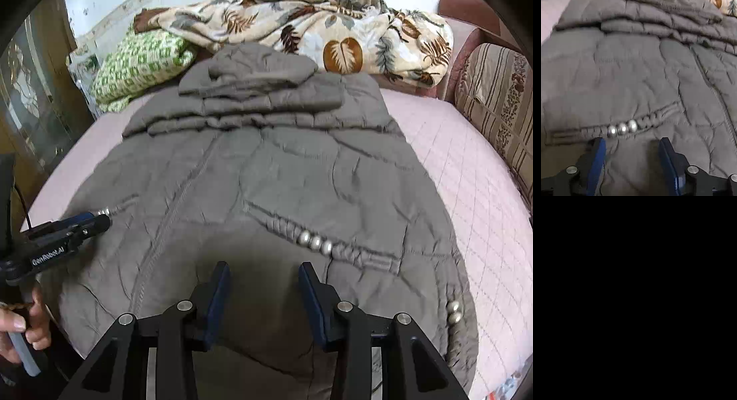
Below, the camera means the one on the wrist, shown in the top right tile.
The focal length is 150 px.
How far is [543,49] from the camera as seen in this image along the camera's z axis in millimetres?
179

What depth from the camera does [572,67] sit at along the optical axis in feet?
0.54

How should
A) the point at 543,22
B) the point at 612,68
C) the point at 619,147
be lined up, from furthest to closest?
the point at 543,22 → the point at 612,68 → the point at 619,147

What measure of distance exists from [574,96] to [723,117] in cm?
16.4

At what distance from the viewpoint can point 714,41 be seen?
261 mm

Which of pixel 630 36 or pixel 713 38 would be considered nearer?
pixel 630 36

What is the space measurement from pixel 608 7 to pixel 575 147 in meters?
0.22

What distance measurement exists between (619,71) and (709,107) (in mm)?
110

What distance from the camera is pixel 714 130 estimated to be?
0.449 ft

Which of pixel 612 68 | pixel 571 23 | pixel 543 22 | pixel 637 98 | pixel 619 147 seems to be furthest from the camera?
pixel 543 22

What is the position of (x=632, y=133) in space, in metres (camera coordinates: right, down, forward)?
(-0.005, 0.031, 0.129)

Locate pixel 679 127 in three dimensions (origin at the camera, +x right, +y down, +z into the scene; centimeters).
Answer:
(3.8, 2.8, 13.5)

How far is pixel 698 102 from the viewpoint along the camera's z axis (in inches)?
6.21

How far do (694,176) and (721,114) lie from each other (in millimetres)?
108

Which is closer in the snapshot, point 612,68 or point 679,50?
point 612,68

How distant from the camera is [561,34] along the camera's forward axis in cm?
20.4

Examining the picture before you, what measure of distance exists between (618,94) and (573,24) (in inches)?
6.29

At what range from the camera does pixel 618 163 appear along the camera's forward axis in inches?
4.40

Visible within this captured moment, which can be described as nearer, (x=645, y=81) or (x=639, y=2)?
(x=645, y=81)

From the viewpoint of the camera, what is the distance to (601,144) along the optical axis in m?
0.11

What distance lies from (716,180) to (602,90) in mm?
128

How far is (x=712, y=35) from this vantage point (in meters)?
0.25

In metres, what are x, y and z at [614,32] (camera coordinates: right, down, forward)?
(-0.040, -0.106, 0.225)
